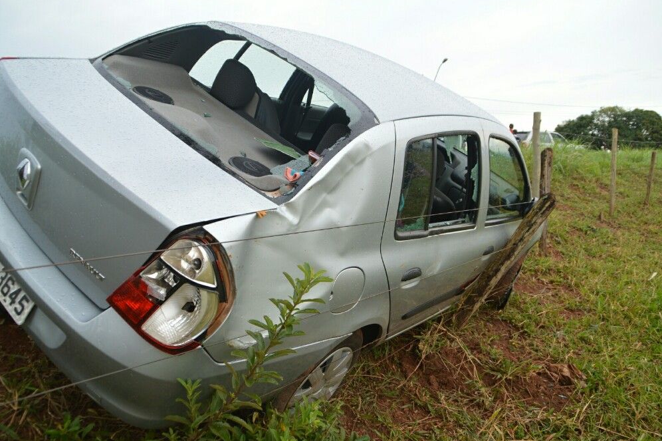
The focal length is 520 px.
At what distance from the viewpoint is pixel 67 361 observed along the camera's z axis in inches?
64.4

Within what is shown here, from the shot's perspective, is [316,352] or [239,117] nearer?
[316,352]

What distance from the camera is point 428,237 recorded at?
2589 millimetres

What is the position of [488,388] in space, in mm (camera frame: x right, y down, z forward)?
(936, 993, 3064)

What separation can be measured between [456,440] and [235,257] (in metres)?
1.70

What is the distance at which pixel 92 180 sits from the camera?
1642 millimetres

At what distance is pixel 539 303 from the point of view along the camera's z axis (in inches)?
176

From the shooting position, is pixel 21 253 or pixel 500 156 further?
pixel 500 156

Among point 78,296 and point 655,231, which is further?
point 655,231

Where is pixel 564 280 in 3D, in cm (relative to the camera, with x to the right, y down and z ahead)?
(231, 59, 511)

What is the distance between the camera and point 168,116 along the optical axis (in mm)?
2241

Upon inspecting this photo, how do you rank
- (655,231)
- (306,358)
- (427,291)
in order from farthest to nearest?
(655,231) > (427,291) > (306,358)

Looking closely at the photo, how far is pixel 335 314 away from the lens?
205cm

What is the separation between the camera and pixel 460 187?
10.2ft

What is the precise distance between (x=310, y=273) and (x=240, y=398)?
1.83ft

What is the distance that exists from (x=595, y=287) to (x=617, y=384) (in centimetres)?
182

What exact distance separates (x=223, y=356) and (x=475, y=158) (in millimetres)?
2029

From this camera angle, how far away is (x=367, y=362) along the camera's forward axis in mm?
2916

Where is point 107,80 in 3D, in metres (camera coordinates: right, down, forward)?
(-1.01, -0.63, 2.33)

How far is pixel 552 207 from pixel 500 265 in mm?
722

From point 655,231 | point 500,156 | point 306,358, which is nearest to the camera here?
point 306,358

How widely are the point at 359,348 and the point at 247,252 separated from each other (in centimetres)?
102

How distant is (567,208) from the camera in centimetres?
846
